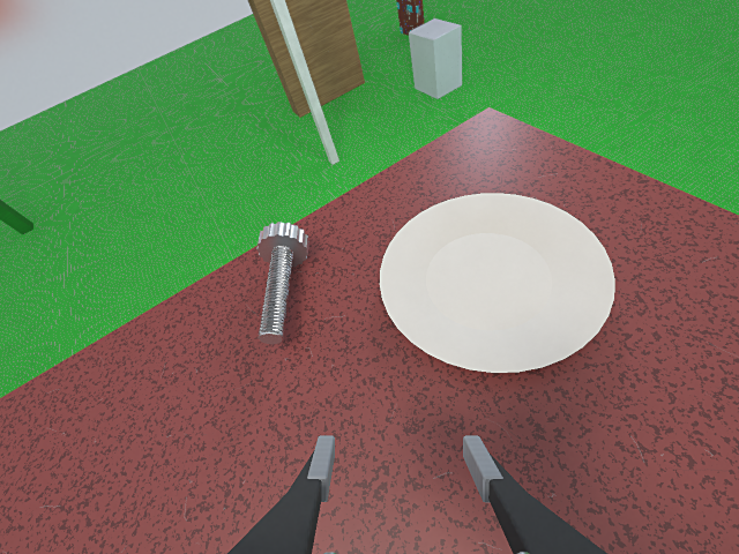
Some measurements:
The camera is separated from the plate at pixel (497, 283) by 0.3m.
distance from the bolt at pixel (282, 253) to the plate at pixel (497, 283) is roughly 0.2m
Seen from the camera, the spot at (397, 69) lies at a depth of 2.2m.
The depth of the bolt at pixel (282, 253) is 0.3m.
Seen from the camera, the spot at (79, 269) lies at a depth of 1.7m.
